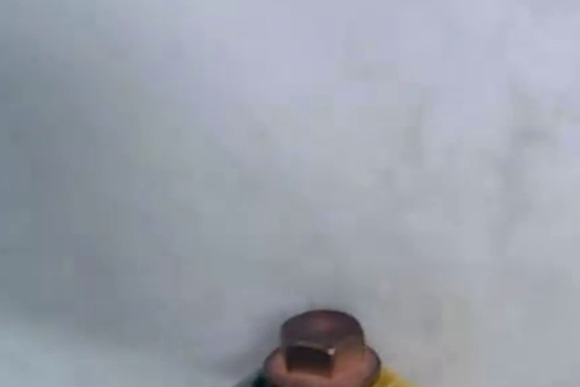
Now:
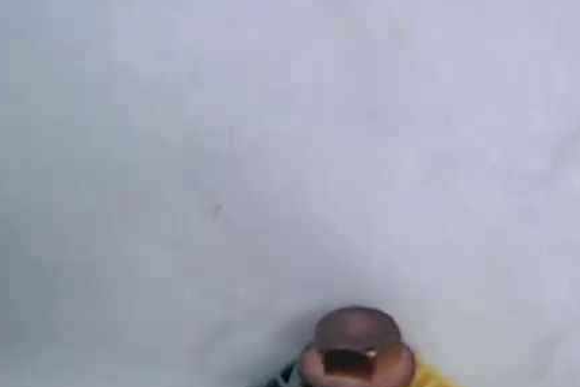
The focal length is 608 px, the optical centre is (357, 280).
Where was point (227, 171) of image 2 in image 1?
out of view
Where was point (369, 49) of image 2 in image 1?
out of view
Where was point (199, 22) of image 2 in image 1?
out of view
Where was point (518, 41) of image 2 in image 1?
out of view
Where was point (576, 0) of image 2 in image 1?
out of view
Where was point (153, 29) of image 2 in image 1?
out of view
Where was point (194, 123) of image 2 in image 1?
out of view
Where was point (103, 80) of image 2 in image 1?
out of view
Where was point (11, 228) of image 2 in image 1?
out of view
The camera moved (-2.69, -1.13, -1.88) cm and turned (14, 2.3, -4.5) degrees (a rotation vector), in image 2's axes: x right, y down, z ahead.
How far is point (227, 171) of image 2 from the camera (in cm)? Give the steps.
Same point in image 1: out of view, so can't triangulate
Depth by eye ≈ 10.7 cm
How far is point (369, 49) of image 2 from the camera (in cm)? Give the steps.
Same point in image 1: out of view, so can't triangulate
Depth by eye ≈ 9.9 cm
